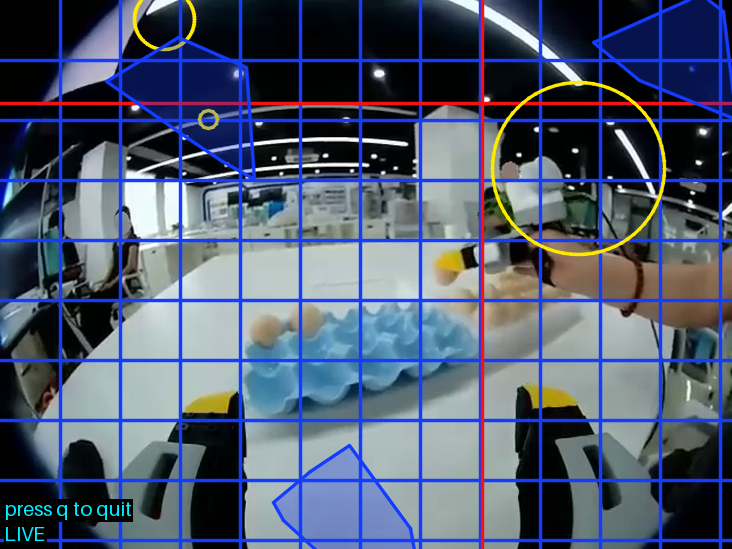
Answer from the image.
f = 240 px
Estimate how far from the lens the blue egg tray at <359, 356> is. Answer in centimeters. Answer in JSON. {"result_cm": 22}
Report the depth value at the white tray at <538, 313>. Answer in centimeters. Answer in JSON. {"result_cm": 29}
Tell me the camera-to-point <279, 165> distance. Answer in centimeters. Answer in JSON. {"result_cm": 549}
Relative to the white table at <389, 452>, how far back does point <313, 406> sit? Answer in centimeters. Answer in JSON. {"result_cm": 5}
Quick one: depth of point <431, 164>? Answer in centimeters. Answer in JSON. {"result_cm": 363}
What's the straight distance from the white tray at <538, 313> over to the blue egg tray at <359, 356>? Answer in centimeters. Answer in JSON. {"result_cm": 26}
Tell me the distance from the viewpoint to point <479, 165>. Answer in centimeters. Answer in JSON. {"result_cm": 332}
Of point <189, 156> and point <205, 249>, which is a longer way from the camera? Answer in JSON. {"result": "point <189, 156>"}
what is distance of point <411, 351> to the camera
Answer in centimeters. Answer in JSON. {"result_cm": 24}
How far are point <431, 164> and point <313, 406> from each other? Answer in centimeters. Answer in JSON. {"result_cm": 410}
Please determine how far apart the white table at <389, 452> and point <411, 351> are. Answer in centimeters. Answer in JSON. {"result_cm": 11}
